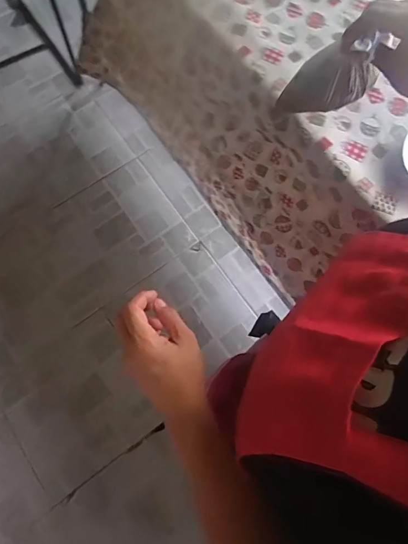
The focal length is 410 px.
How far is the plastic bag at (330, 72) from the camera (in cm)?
42.4
